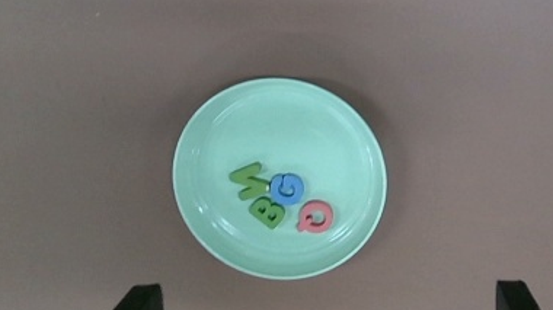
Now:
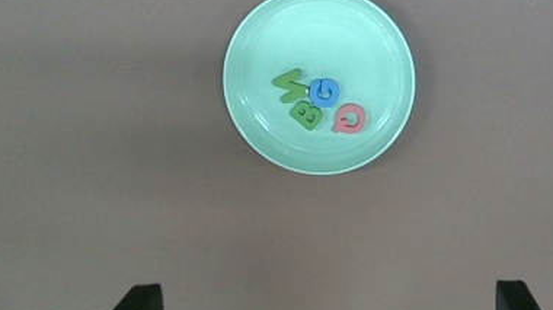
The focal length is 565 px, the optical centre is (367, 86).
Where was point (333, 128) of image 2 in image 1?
[298, 227]
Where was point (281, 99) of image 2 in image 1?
[239, 195]
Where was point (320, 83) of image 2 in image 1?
[282, 179]
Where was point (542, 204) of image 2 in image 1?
hidden
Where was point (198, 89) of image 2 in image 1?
[146, 188]
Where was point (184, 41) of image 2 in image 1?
[126, 137]
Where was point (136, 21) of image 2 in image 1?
[71, 117]
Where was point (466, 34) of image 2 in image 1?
[442, 120]
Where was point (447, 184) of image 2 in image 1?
[427, 279]
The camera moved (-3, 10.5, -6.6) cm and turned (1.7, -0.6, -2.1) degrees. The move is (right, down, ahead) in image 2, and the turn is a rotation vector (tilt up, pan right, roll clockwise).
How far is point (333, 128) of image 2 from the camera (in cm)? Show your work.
Same point in image 1: (298, 227)
Lens distortion: small
Corrected for the turn = (298, 227) rotated by (-1.7, 0.6, 2.1) degrees = (298, 242)
Disparity in y = 242 - 128 = 114 px
Pixels from centre = 242 - 86 = 156 px
Depth = (focal length * move down - pixels from centre * move ahead) / disparity = (565 * 10.5 - 156 * (-6.6)) / 114 = (5932.5 - (-1029.6)) / 114 = 6962.1 / 114 = 61.1 cm
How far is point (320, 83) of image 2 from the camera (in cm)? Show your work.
Same point in image 1: (282, 179)
Lens distortion: small
Corrected for the turn = (282, 179) rotated by (-1.7, 0.6, 2.1) degrees = (284, 193)
Disparity in y = 193 - 83 = 110 px
Pixels from centre = 193 - 86 = 107 px
Depth = (focal length * move down - pixels from centre * move ahead) / disparity = (565 * 10.5 - 107 * (-6.6)) / 110 = (5932.5 - (-706.2)) / 110 = 6638.7 / 110 = 60.4 cm
